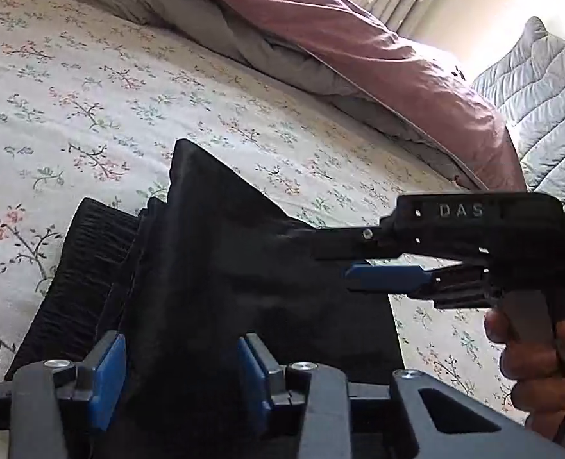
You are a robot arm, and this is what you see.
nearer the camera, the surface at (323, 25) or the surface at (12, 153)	the surface at (12, 153)
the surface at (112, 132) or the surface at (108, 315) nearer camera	the surface at (108, 315)
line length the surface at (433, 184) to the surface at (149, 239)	0.766 m
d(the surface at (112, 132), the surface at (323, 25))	0.584 m
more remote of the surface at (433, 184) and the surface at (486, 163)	the surface at (486, 163)
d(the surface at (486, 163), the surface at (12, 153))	1.063 m
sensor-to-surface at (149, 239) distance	0.302 m
